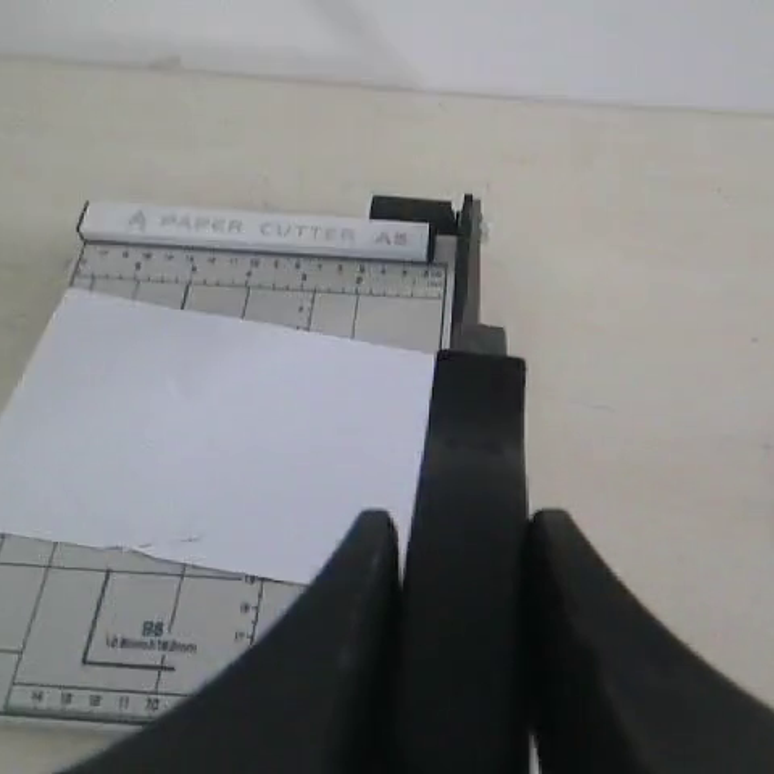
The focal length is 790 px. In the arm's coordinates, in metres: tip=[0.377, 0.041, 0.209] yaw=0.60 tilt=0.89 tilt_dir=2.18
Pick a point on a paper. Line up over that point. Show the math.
Paper: pixel (179, 436)
Going straight down, the gripper lands at: (457, 564)
Error right in the image ≈ -0.114 m
Error up in the image ≈ 0.103 m
Image right, in the arm's axes = (cos(yaw), sin(yaw)) = (cos(0.60), sin(0.60)) = (0.825, 0.565)
Image up, in the arm's axes = (-sin(yaw), cos(yaw)) = (-0.565, 0.825)
Move = error right · image right + error up · image up = -0.114 · (0.825, 0.565) + 0.103 · (-0.565, 0.825) = (-0.152, 0.021) m
Target = tip + move = (0.377, 0.041) + (-0.152, 0.021) = (0.225, 0.062) m
Length of the move = √((-0.152)² + 0.021²) = 0.153 m
Lined up before the move (within 0.02 m)? 0.153 ≥ 0.02, so no
